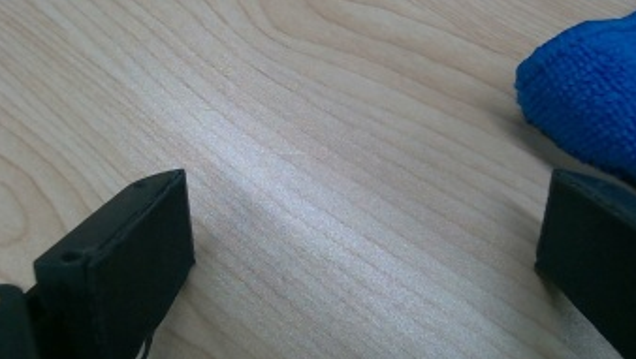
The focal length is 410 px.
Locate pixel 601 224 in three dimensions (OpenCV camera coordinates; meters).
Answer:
(0.049, 0.008, 0.069)

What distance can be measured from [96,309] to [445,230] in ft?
0.253

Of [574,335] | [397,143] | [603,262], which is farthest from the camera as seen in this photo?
[397,143]

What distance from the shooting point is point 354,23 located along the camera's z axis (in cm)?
13.5

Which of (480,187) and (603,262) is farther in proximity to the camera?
(480,187)

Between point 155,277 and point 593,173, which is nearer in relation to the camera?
point 155,277

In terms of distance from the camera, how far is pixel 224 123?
120 mm

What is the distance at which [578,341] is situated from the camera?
91 millimetres

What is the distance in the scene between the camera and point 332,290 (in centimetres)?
9.8

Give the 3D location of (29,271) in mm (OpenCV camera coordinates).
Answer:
(-70, 22, 102)

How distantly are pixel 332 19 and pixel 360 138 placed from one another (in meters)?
0.047

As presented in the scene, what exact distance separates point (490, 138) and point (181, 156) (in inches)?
3.43

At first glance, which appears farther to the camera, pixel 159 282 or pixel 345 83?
pixel 345 83

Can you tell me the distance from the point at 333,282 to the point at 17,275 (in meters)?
0.077

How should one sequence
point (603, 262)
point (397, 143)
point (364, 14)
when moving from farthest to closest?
point (364, 14) → point (397, 143) → point (603, 262)

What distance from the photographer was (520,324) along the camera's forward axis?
0.305 feet

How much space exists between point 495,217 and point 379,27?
0.236 feet

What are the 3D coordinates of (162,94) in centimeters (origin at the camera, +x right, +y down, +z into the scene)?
(-4.7, -2.6, 12.4)

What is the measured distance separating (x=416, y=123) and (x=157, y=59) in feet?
0.276

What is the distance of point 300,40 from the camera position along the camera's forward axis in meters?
0.132

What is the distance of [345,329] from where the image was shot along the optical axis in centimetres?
9.4

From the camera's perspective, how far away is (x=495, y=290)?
96mm

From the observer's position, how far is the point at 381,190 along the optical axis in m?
0.108
